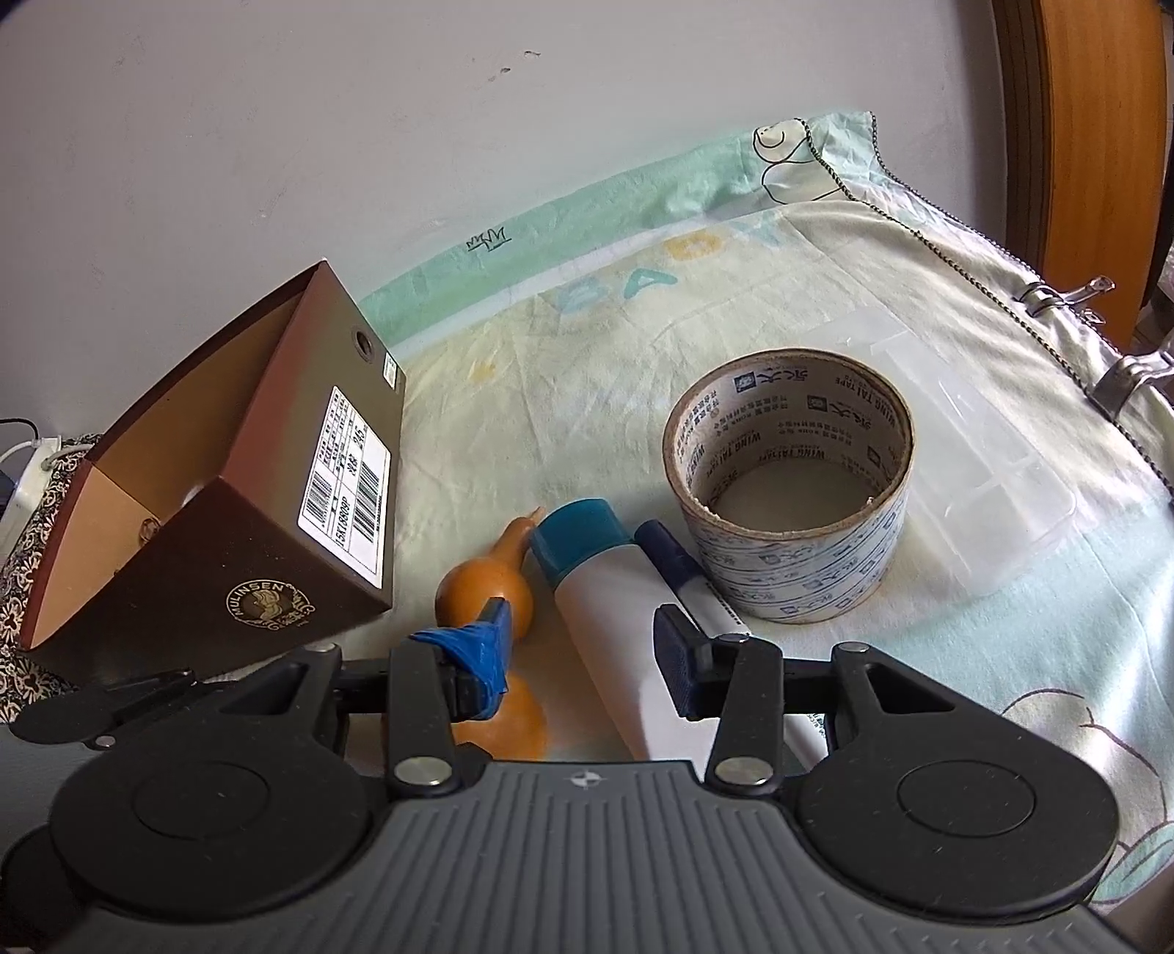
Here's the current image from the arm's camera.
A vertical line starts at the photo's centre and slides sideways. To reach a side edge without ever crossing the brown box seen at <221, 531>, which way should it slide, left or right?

right

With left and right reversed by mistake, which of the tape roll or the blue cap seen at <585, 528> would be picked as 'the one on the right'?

the blue cap

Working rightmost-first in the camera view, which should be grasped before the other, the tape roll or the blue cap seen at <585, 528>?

the tape roll

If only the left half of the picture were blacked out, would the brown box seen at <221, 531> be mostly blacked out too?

yes

